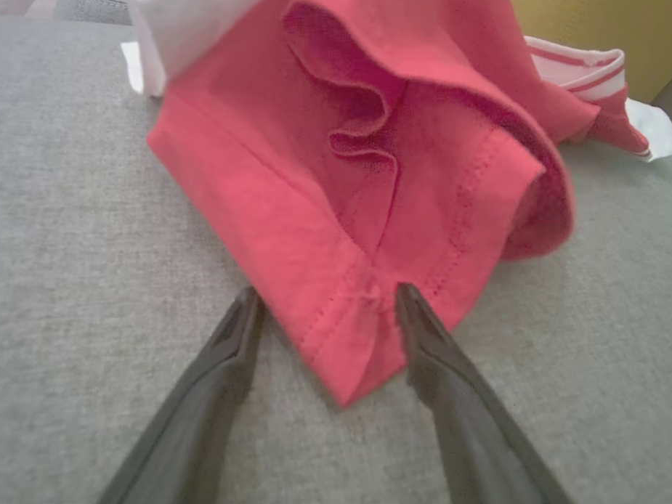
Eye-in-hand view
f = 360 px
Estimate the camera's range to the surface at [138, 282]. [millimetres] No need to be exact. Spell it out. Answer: ninety-seven millimetres
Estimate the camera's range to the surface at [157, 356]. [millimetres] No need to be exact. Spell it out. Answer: eighty-six millimetres
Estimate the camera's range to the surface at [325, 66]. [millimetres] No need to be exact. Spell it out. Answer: one hundred seven millimetres
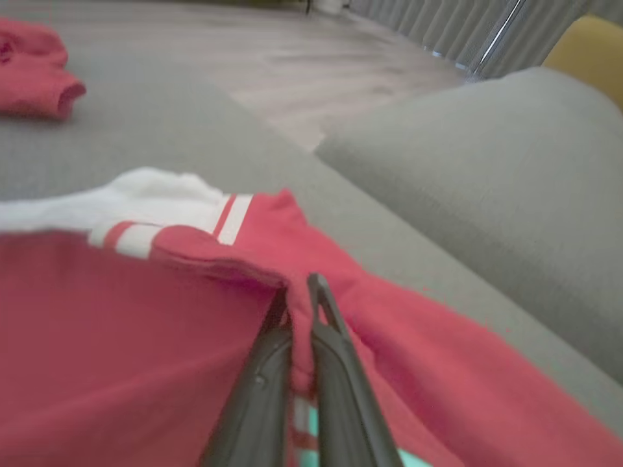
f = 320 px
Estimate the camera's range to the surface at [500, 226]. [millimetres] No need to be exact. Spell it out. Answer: four hundred two millimetres
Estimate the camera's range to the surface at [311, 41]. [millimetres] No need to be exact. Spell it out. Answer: two thousand one hundred eighty-one millimetres
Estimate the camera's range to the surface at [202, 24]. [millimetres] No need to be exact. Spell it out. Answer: one thousand seven hundred ninety-six millimetres
